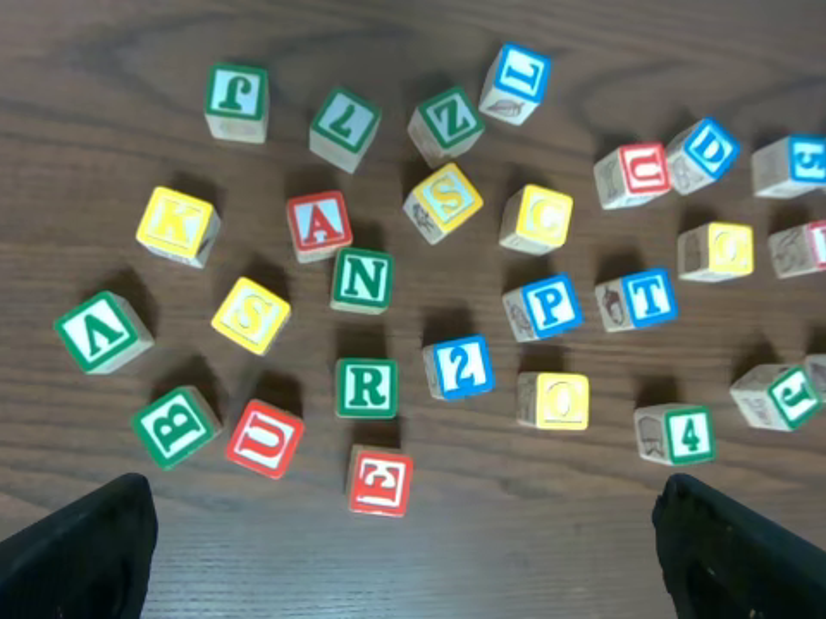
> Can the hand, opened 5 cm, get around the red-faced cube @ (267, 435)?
yes
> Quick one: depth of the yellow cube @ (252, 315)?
approx. 28.2 cm
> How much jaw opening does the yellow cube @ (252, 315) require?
approx. 3.1 cm
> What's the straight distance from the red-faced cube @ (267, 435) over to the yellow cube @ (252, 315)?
approx. 6.1 cm
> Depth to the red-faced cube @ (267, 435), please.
approx. 27.7 cm
